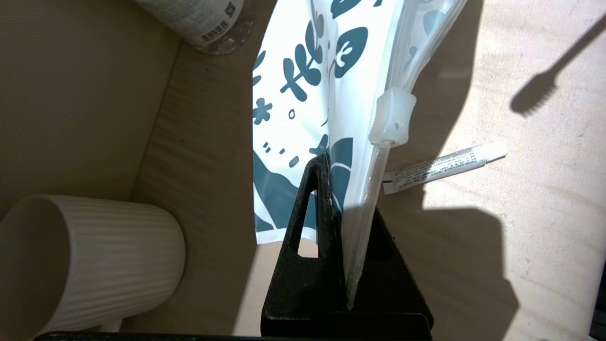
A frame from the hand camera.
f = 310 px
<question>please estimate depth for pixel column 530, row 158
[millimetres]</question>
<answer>182mm or so.</answer>
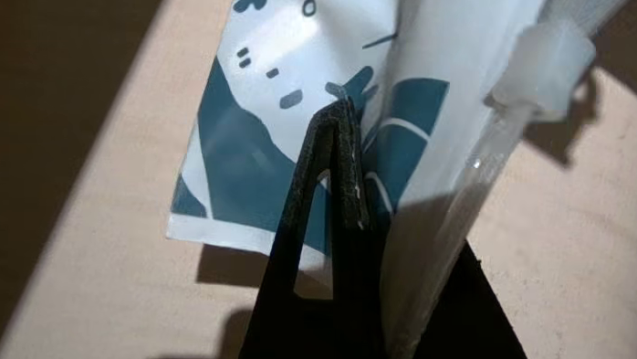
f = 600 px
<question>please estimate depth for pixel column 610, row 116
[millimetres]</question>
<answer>222mm or so.</answer>
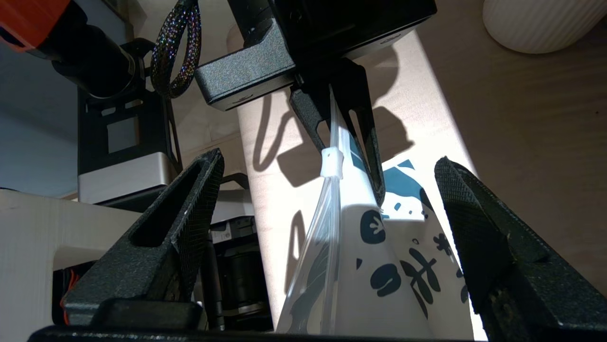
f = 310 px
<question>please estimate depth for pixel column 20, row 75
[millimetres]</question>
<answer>872mm or so.</answer>
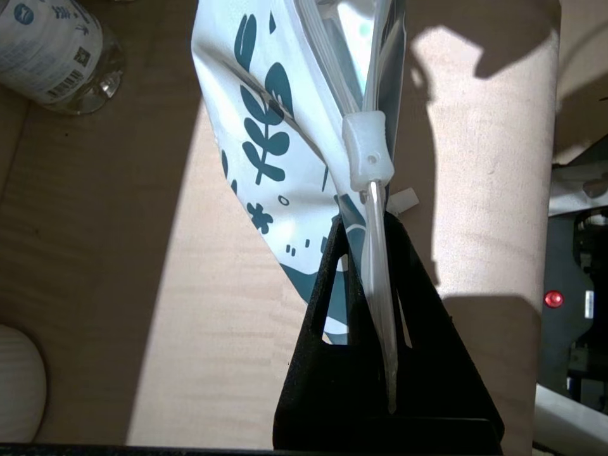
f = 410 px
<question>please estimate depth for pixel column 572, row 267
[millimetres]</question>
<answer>639mm or so.</answer>
